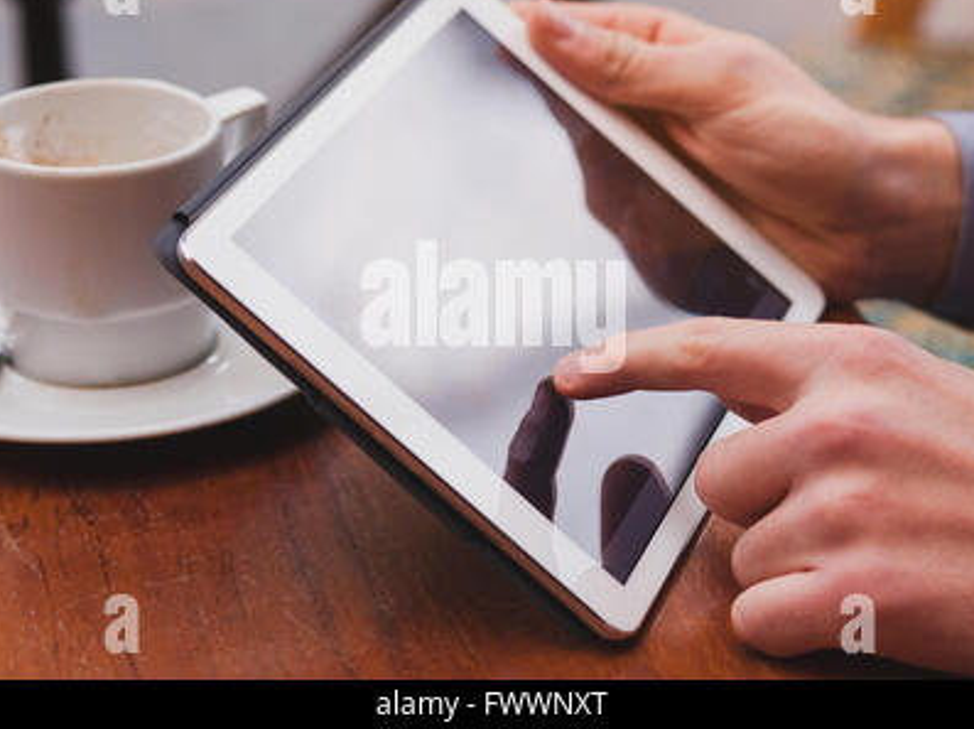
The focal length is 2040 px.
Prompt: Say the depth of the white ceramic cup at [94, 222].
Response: about 67.8 cm

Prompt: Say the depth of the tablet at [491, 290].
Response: about 66.0 cm

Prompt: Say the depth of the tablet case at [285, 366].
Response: about 61.6 cm

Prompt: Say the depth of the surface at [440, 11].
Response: about 72.2 cm

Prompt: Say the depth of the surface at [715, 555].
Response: about 64.7 cm

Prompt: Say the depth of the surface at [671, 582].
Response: about 63.2 cm

